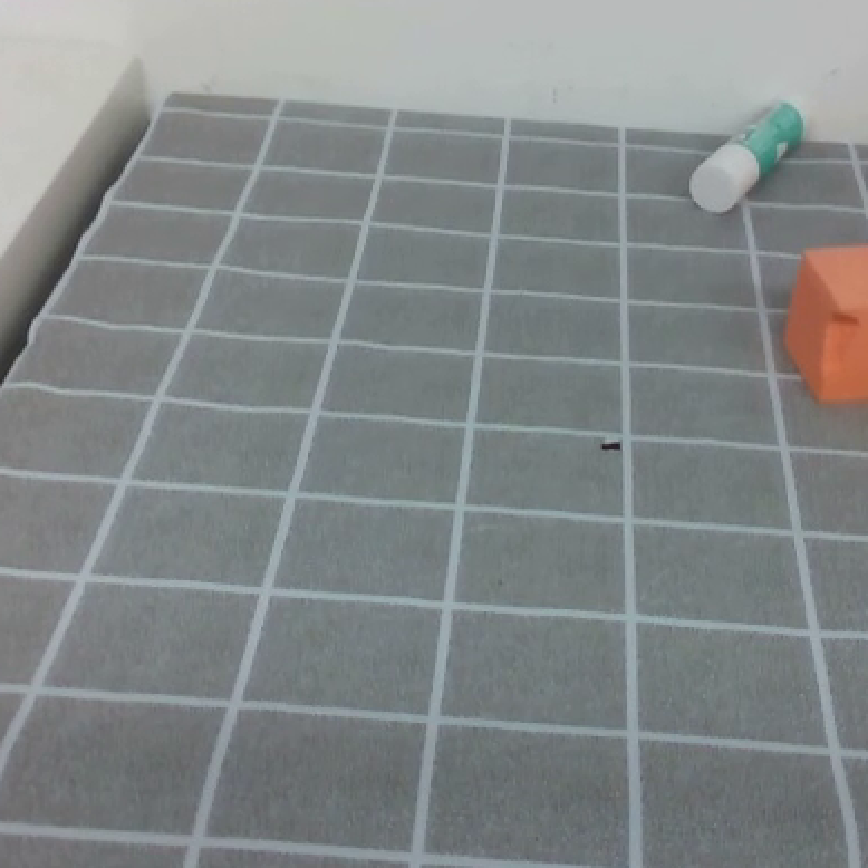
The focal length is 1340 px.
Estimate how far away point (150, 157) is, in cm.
55.9
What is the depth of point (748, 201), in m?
0.55
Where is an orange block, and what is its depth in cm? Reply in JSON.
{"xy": [866, 306], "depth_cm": 42.2}
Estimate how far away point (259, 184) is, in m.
0.55
